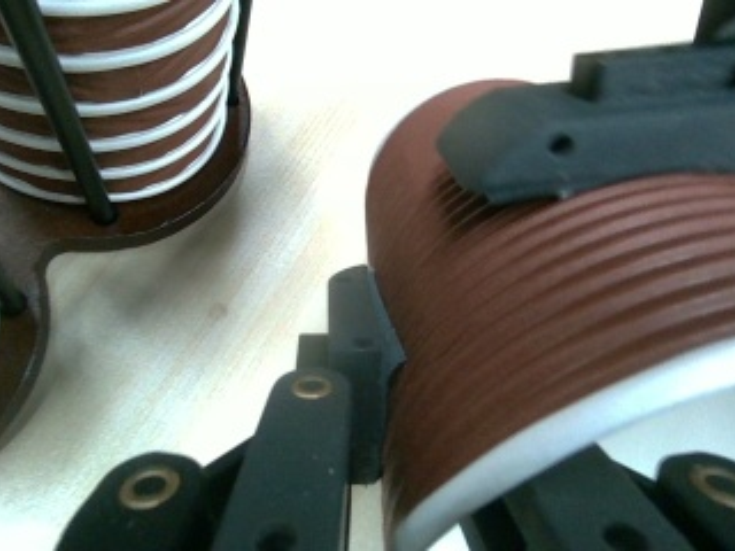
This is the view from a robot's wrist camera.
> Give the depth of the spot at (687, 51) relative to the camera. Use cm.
About 7.1 cm.
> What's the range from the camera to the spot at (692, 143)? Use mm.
About 69 mm.
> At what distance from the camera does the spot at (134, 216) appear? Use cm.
About 15.6 cm.
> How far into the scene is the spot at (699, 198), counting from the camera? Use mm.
About 65 mm.
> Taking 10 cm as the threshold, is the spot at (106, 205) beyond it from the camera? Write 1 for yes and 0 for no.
1
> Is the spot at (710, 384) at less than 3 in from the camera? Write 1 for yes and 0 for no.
1
